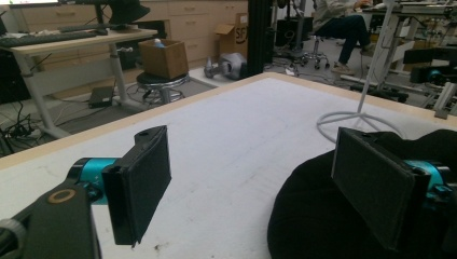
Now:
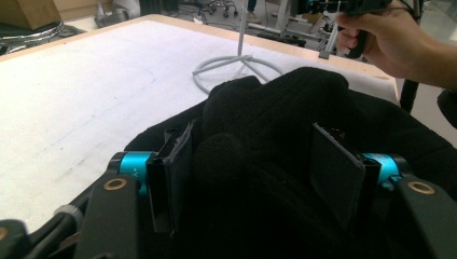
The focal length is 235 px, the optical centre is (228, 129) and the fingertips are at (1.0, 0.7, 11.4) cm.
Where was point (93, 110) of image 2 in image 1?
[249, 144]
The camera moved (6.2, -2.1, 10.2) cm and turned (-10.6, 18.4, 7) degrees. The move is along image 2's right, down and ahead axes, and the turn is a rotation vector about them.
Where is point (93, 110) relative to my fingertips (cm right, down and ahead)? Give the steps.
In image 1: (249, 144)
Lens distortion: small
Corrected for the turn = (249, 144) rotated by (10.6, -18.4, -7) degrees = (171, 102)
Parallax in x = 171 - 93 = 78 px
Pixels from centre = 171 - 228 = -57 px
Depth = (focal length × move right - pixels from centre × move ahead) / parallax = (235 × 6.2 - (-57) × 10.2) / 78 = (1457 - (-581.4)) / 78 = 2038.4 / 78 = 26.1 cm
Right of the camera ≈ -15.2 cm
Down from the camera ≈ -2.1 cm
From the fingertips = (right, down, depth) - fingertips = (-15.2, -2.1, 26.1) - (1.0, 0.7, 11.4) = (-16.2, -2.8, 14.7) cm
Is that point where the fingertips would close? no
